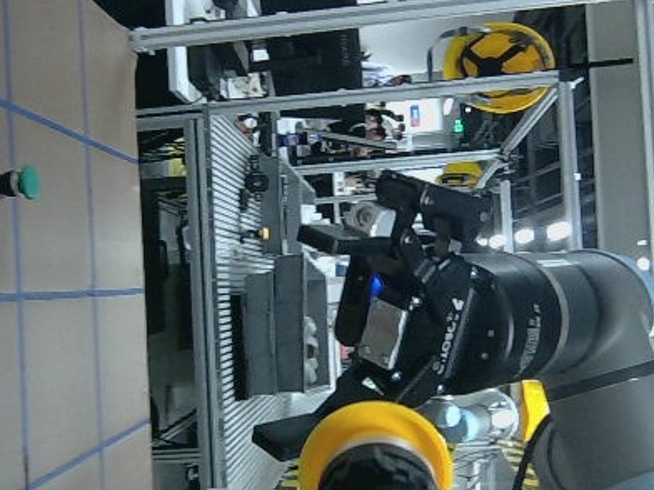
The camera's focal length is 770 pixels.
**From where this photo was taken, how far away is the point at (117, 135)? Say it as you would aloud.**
One hundred thirty-six centimetres.

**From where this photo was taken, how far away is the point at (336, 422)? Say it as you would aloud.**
Twenty centimetres.

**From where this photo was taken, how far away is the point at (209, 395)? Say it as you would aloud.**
One hundred eighty-nine centimetres.

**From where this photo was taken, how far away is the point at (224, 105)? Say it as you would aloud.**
Two hundred one centimetres.

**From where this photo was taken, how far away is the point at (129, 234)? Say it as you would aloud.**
One hundred thirty-eight centimetres.

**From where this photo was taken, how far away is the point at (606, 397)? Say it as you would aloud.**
Forty-seven centimetres.

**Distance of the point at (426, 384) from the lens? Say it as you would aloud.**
Thirty-five centimetres.

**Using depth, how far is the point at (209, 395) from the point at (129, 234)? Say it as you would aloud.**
Sixty-four centimetres.

